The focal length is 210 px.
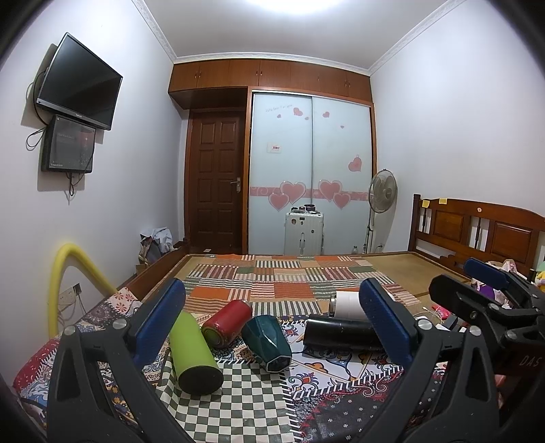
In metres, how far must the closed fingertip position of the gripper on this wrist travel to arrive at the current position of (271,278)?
1.015

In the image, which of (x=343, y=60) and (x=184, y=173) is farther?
(x=184, y=173)

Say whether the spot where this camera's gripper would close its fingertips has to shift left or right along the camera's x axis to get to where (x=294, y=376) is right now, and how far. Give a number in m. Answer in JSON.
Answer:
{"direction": "right", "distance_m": 0.034}

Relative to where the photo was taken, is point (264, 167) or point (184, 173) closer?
point (264, 167)

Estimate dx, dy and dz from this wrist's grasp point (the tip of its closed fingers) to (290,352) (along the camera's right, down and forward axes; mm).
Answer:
(26, 169, 145)

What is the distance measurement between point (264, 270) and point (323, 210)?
1.323 m

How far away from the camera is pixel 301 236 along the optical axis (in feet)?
6.440

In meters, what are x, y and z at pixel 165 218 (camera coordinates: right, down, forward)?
(-1.346, -0.013, 2.366)

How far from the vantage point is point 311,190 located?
229.6 cm

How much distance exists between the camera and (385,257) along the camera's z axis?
1489 millimetres

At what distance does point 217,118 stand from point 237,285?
8.303 ft

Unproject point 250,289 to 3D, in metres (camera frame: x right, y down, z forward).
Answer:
(-0.111, 0.337, 0.975)

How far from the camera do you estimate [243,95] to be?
2257mm

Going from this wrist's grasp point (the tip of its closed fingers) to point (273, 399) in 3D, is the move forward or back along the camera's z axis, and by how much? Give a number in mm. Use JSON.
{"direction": "forward", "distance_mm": 80}

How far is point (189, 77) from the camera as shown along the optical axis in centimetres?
196.6

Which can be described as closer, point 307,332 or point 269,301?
point 307,332

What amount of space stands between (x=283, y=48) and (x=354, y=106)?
110.6 centimetres

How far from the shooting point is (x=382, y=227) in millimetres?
2111

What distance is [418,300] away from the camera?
773mm

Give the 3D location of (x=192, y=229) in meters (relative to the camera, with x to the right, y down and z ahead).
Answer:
(-1.162, 0.147, 2.885)

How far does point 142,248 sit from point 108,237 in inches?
20.39

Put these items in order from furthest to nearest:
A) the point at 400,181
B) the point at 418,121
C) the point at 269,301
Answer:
the point at 400,181, the point at 418,121, the point at 269,301

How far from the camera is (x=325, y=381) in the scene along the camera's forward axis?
24.4 centimetres

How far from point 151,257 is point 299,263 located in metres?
1.361

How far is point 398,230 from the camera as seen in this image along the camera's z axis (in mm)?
1879

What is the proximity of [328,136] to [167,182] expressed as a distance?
2042mm

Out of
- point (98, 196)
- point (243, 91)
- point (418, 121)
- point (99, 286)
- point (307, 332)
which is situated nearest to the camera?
point (307, 332)
